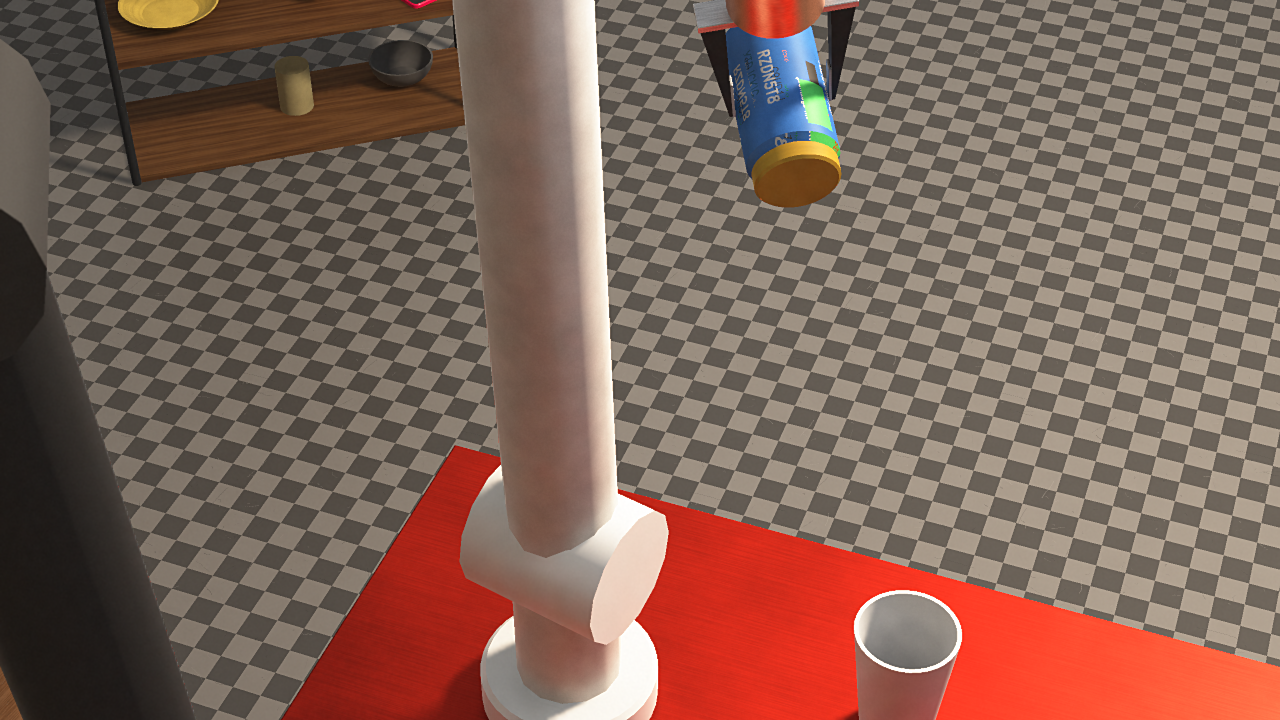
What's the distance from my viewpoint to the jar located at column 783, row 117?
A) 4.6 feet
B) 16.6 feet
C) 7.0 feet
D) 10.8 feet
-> A)
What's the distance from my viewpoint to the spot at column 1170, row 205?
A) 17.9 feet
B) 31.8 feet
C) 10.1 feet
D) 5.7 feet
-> C)
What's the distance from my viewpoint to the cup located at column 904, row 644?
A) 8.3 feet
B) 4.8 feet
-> B)
